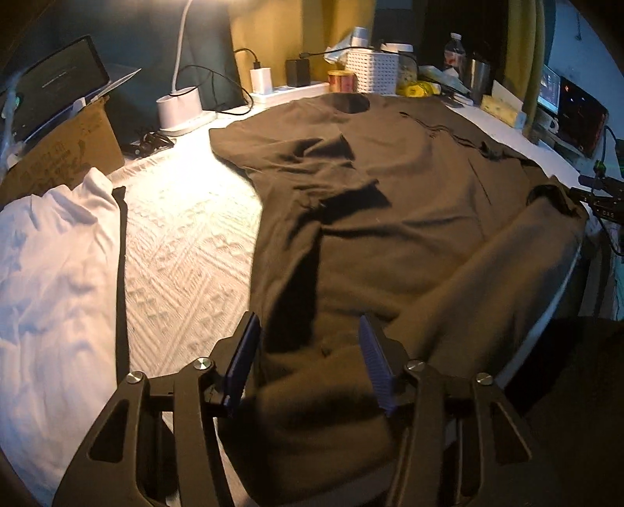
<question>What distance is point x=256, y=240 from the camera at, in m? Just the number.</question>
<answer>0.165</answer>
<question>How far into the scene is point x=116, y=238, counting from the camera, in m? Just the number.</question>
<answer>0.169</answer>
<question>Measure how far point x=116, y=238 and point x=260, y=201 are from each other. (Unit: m) Just the number.</question>
<answer>0.145</answer>
<question>How far off is point x=352, y=103 from whoever took this picture, in m? Just the number.</question>
<answer>0.350</answer>
